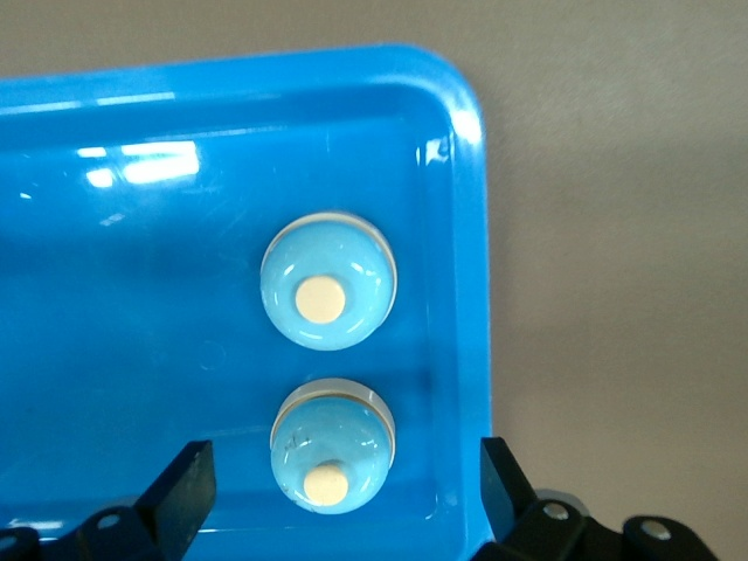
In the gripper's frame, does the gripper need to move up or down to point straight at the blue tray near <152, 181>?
up
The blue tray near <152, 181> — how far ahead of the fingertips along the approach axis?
62 mm
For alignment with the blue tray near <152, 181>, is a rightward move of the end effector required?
no
